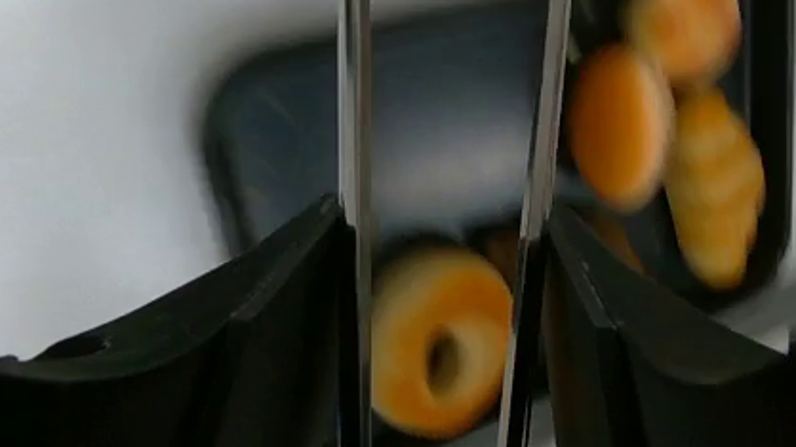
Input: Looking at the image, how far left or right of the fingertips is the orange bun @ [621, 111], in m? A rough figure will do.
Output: 0.08 meters right
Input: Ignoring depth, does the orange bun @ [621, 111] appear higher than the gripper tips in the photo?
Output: yes
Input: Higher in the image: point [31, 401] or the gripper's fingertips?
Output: the gripper's fingertips
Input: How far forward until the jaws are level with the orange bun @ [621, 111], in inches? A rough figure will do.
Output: 7 inches
